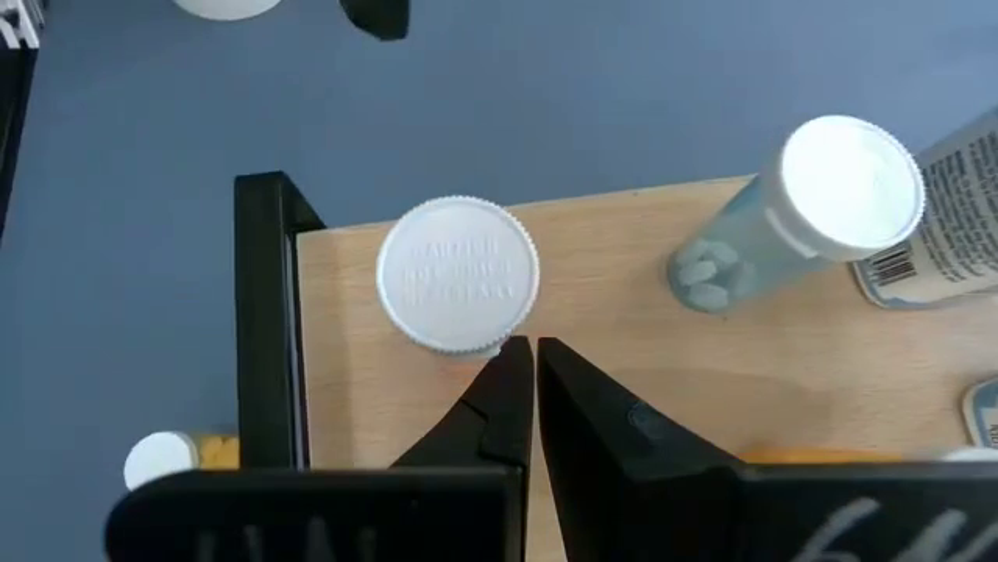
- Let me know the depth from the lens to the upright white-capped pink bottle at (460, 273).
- 3.4 in or so.
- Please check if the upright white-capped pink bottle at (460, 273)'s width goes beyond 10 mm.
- yes
